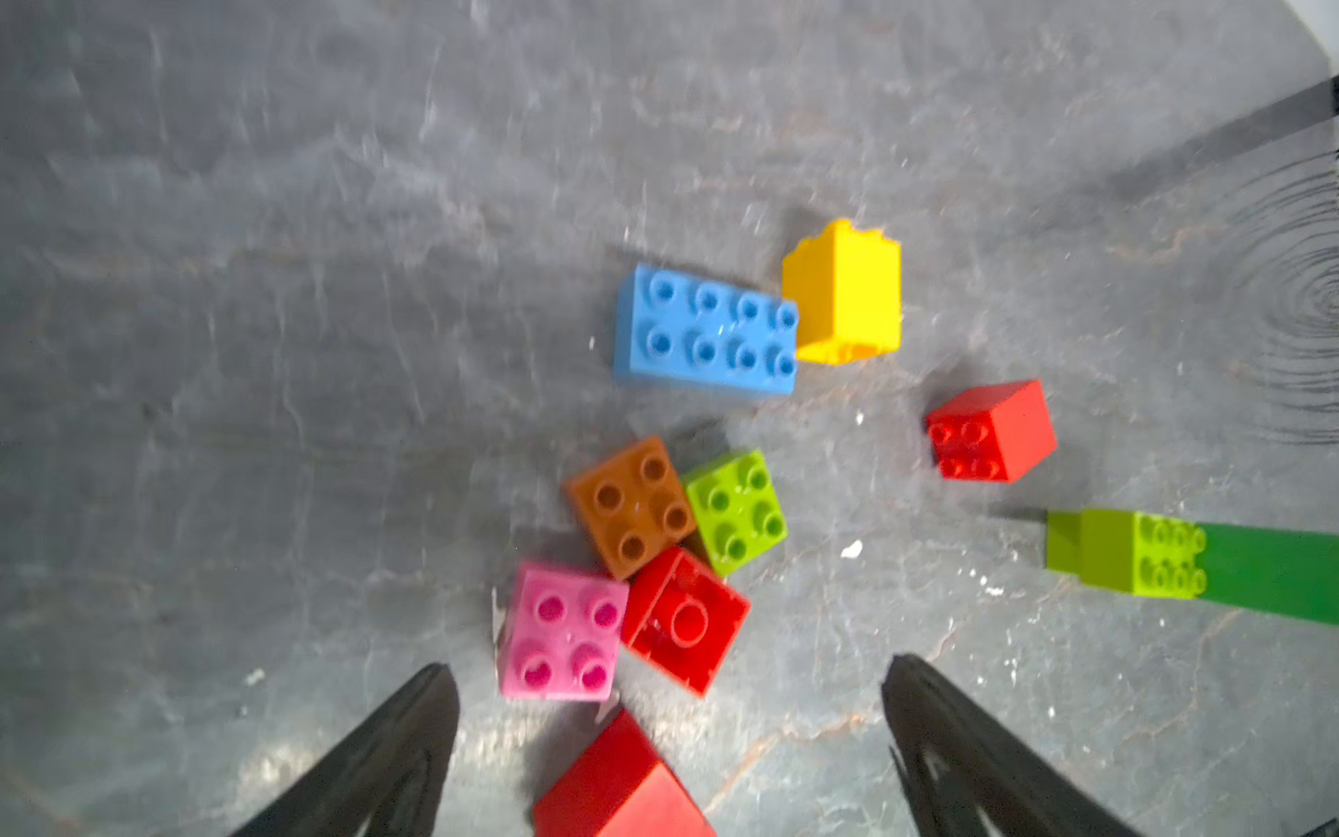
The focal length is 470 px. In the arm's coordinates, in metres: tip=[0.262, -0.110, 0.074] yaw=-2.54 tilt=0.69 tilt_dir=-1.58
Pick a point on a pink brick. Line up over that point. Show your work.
Pink brick: pixel (565, 617)
Spot straight below the gripper: (599, 621)
Gap right in the image ~ -0.010 m
Gap up in the image ~ 0.003 m
Image right, in the arm's axes = (cos(yaw), sin(yaw)) = (cos(-2.54), sin(-2.54)) = (-0.824, -0.566)
Image up, in the arm's axes = (-sin(yaw), cos(yaw)) = (0.566, -0.824)
Move = gap right * image right + gap up * image up = -0.010 * (-0.824, -0.566) + 0.003 * (0.566, -0.824) = (0.010, 0.003) m
New position = tip + move = (0.262, -0.110) + (0.010, 0.003) = (0.272, -0.107) m
Distance to move = sqrt(0.010**2 + 0.003**2) = 0.010 m
Lined up to begin with (within 0.02 m)? 0.010 < 0.02, so yes
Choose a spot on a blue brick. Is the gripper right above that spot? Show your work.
Blue brick: pixel (704, 333)
Spot straight below the gripper: (599, 621)
Gap right in the image ~ 0.035 m
Gap up in the image ~ 0.083 m
Image right, in the arm's axes = (cos(yaw), sin(yaw)) = (cos(-2.54), sin(-2.54)) = (-0.824, -0.566)
Image up, in the arm's axes = (-sin(yaw), cos(yaw)) = (0.566, -0.824)
Move = gap right * image right + gap up * image up = 0.035 * (-0.824, -0.566) + 0.083 * (0.566, -0.824) = (0.018, -0.088) m
New position = tip + move = (0.262, -0.110) + (0.018, -0.088) = (0.280, -0.198) m
Distance to move = sqrt(0.018**2 + (-0.088)**2) = 0.090 m
Lined up (within 0.02 m)? 0.090 >= 0.02, so no
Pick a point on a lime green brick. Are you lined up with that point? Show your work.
Lime green brick: pixel (732, 495)
Spot straight below the gripper: (599, 621)
Gap right in the image ~ 0.046 m
Gap up in the image ~ 0.032 m
Image right, in the arm's axes = (cos(yaw), sin(yaw)) = (cos(-2.54), sin(-2.54)) = (-0.824, -0.566)
Image up, in the arm's axes = (-sin(yaw), cos(yaw)) = (0.566, -0.824)
Move = gap right * image right + gap up * image up = 0.046 * (-0.824, -0.566) + 0.032 * (0.566, -0.824) = (-0.020, -0.052) m
New position = tip + move = (0.262, -0.110) + (-0.020, -0.052) = (0.242, -0.162) m
Distance to move = sqrt((-0.020)**2 + (-0.052)**2) = 0.056 m
Lined up (within 0.02 m)? 0.056 >= 0.02, so no
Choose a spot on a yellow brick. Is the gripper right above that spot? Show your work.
Yellow brick: pixel (844, 268)
Spot straight below the gripper: (599, 621)
Gap right in the image ~ 0.085 m
Gap up in the image ~ 0.108 m
Image right, in the arm's axes = (cos(yaw), sin(yaw)) = (cos(-2.54), sin(-2.54)) = (-0.824, -0.566)
Image up, in the arm's axes = (-sin(yaw), cos(yaw)) = (0.566, -0.824)
Move = gap right * image right + gap up * image up = 0.085 * (-0.824, -0.566) + 0.108 * (0.566, -0.824) = (-0.009, -0.137) m
New position = tip + move = (0.262, -0.110) + (-0.009, -0.137) = (0.253, -0.247) m
Distance to move = sqrt((-0.009)**2 + (-0.137)**2) = 0.137 m
Lined up (within 0.02 m)? 0.137 >= 0.02, so no
